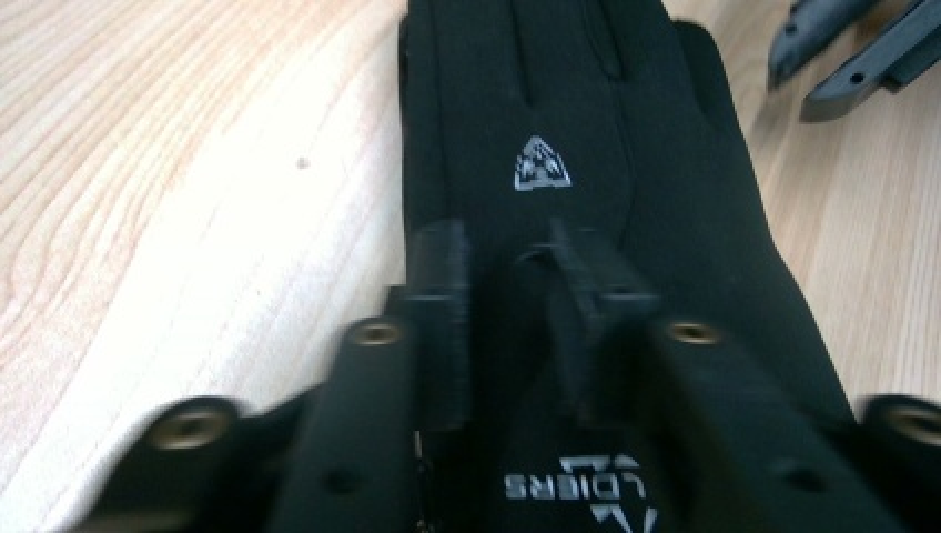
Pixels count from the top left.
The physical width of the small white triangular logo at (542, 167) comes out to 1.3 centimetres.
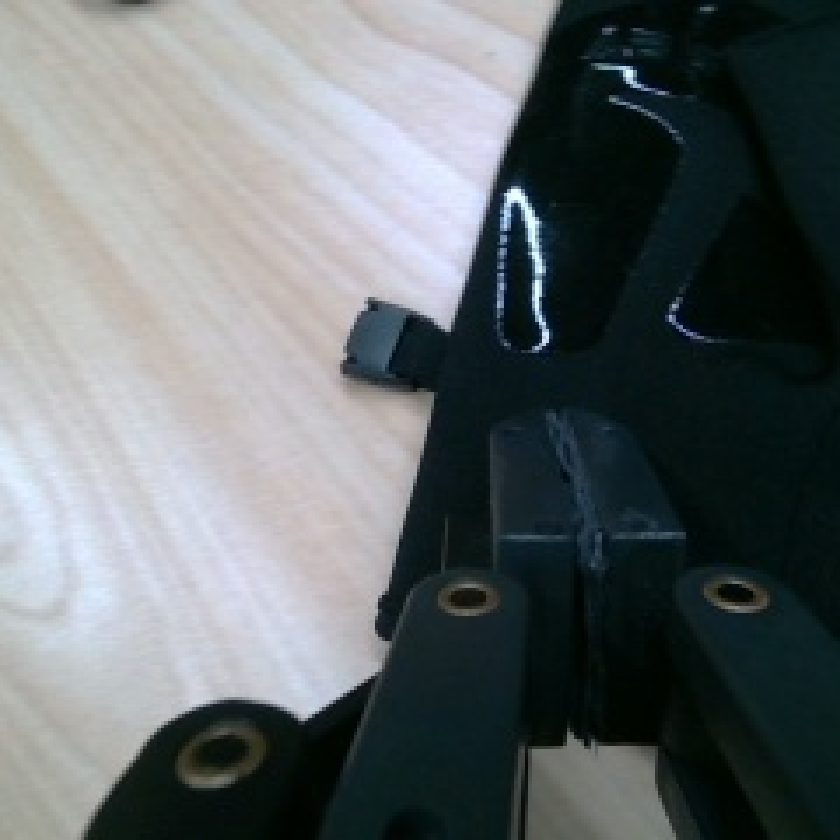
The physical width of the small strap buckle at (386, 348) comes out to 1.3 centimetres.
